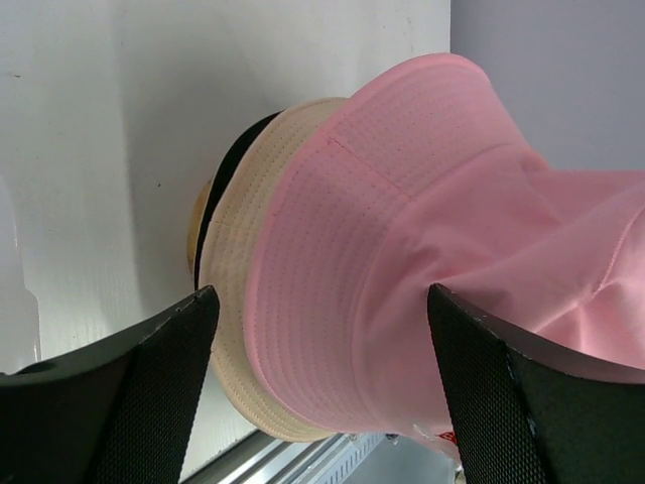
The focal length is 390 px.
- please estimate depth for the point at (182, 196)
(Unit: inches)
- 11.4 in
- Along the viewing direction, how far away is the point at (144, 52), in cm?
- 26.0 cm
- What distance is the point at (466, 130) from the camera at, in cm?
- 18.3 cm
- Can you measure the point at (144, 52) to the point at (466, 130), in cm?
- 21.5 cm
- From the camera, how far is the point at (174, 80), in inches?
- 11.0 in
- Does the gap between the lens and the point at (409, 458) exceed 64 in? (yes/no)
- no
